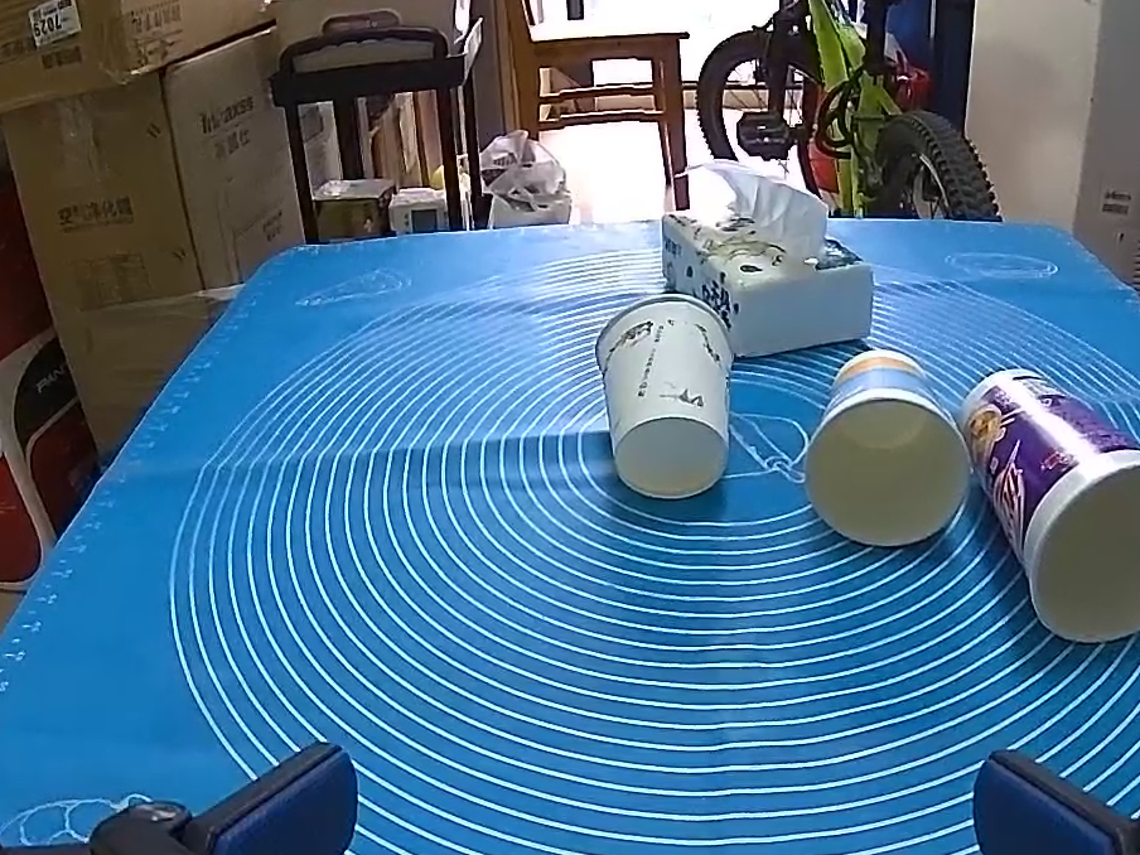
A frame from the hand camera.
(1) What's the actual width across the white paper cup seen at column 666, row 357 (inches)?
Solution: around 2.2 in
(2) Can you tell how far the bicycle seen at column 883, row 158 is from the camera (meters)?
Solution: around 1.069 m
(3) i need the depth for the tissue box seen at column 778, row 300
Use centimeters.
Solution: around 52.8 cm
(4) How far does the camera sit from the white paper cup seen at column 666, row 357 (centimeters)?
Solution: around 42.5 cm
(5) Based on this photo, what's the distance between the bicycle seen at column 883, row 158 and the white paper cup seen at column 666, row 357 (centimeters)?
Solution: around 79.0 cm
